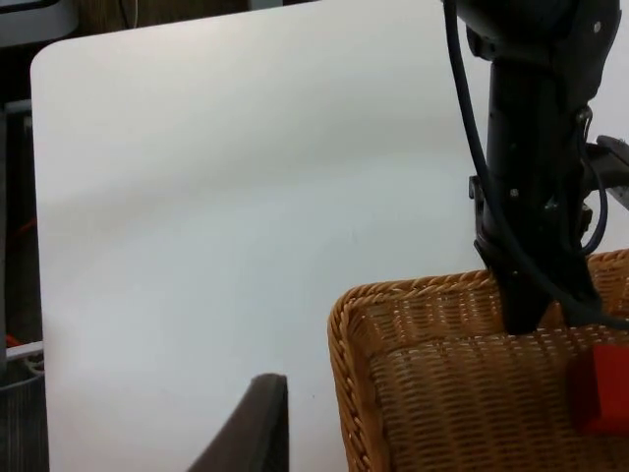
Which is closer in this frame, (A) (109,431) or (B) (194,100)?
(A) (109,431)

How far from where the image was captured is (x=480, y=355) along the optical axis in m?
0.461

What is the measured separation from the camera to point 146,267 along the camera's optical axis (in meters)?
0.504

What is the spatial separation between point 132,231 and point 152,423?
0.169m

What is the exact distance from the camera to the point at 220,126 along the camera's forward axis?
58.5cm

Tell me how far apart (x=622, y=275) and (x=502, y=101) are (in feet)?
0.636

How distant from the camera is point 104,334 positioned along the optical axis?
0.473 m

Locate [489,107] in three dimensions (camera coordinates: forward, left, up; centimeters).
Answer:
(35.0, -10.2, 8.5)

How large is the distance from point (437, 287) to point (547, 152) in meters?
0.128

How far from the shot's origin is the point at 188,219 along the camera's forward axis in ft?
1.738

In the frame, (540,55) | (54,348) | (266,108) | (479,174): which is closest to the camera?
(540,55)

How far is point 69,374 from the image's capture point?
45.7 cm

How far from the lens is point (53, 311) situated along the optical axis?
1.580 feet

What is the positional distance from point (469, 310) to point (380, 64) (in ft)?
1.024

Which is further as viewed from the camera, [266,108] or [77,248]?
[266,108]

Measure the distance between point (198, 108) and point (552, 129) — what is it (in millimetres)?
367

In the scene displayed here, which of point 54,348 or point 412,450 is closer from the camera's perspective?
point 412,450

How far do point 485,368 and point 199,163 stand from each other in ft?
1.020

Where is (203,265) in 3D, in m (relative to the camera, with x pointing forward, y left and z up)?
(0.508, 0.093, -0.010)

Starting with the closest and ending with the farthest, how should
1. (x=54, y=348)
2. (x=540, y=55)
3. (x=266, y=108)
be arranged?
(x=540, y=55)
(x=54, y=348)
(x=266, y=108)

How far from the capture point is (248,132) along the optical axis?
583mm

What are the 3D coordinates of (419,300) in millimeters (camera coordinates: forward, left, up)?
(432, -76, -34)

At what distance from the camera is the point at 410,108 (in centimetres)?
60.8
